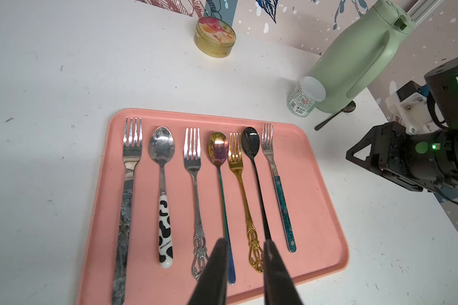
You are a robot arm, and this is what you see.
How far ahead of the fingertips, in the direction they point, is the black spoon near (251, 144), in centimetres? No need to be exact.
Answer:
27 cm
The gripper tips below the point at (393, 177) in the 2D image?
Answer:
yes
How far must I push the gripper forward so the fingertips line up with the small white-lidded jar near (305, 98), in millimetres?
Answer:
394 mm
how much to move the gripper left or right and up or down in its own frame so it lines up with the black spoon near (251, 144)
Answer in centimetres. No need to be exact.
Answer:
1 cm to the right and 11 cm down
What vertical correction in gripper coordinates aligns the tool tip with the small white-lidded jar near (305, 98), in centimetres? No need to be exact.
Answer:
6 cm down
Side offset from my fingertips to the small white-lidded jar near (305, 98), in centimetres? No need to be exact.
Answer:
13 cm to the right
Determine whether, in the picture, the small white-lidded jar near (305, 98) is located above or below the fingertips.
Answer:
above
